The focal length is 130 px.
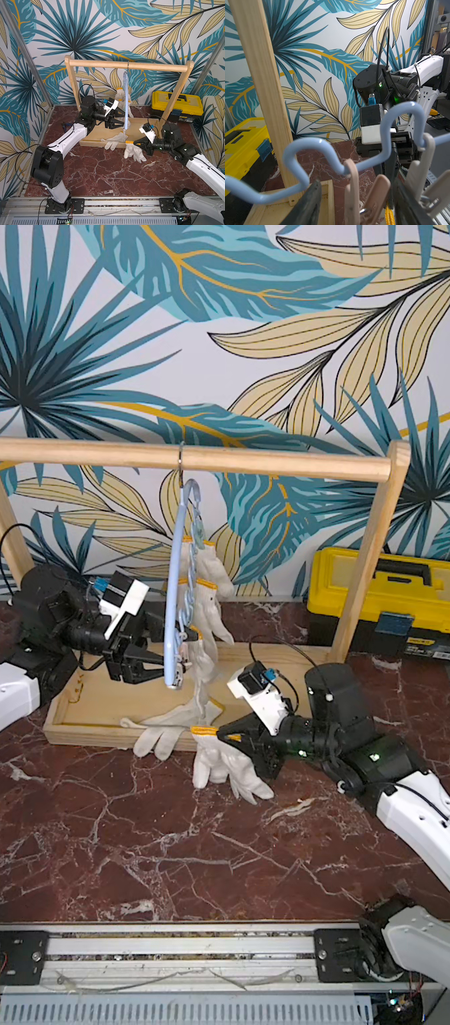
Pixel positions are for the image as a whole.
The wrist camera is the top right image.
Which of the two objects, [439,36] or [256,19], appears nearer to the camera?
[256,19]

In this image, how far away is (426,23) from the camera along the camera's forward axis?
59.5cm

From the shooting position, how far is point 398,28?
0.593 metres

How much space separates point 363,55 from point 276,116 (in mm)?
496

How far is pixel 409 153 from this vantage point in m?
0.217

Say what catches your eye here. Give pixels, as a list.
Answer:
- beige clip [378,193]

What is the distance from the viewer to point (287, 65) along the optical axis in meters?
0.613

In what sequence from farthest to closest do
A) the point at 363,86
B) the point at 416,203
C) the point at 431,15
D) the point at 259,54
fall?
the point at 431,15, the point at 259,54, the point at 363,86, the point at 416,203

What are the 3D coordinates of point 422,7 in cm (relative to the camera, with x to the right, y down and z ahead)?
(42.5, -49.0, 56.8)

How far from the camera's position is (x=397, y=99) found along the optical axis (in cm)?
27.8

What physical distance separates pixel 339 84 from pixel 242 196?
24.39 inches

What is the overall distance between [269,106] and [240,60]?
0.423 m

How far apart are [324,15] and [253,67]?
16.54 inches

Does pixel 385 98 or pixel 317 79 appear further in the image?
pixel 317 79

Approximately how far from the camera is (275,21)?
547 millimetres

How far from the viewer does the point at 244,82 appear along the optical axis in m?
0.627

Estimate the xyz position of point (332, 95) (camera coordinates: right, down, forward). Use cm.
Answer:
(-2.1, -8.7, 68.6)

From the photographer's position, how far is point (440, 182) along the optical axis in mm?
75
